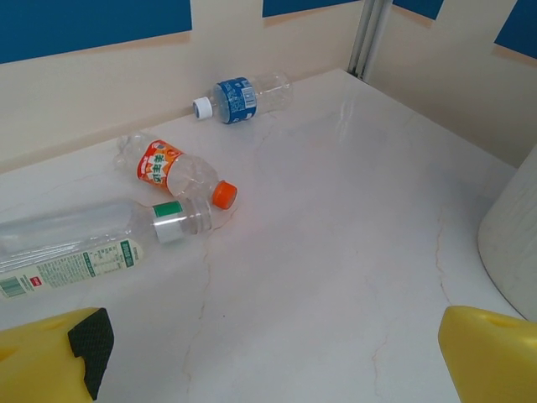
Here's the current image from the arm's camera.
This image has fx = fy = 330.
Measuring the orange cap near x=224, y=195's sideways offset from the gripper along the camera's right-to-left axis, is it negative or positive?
positive
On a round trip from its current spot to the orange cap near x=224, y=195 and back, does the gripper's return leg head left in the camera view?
no
